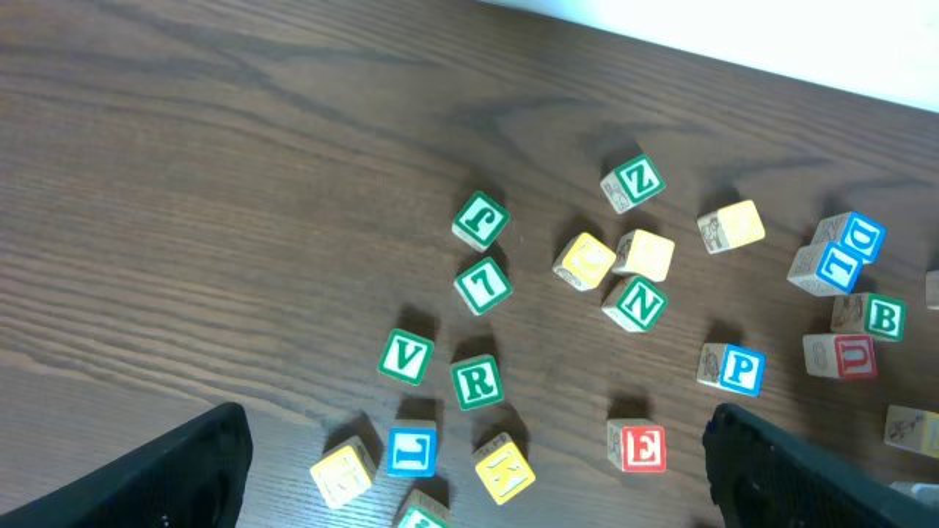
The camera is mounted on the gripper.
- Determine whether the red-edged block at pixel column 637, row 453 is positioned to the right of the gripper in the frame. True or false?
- True
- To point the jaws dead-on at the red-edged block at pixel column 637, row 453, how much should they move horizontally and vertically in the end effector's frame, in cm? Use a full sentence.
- To line the gripper up with the red-edged block at pixel column 637, row 453 in its own frame, it should move 11.1 centimeters right and 18.4 centimeters down.
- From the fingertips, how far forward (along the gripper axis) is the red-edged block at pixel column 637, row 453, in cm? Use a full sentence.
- The forward distance from the fingertips along the approach axis to the red-edged block at pixel column 637, row 453 is 16.1 centimeters.
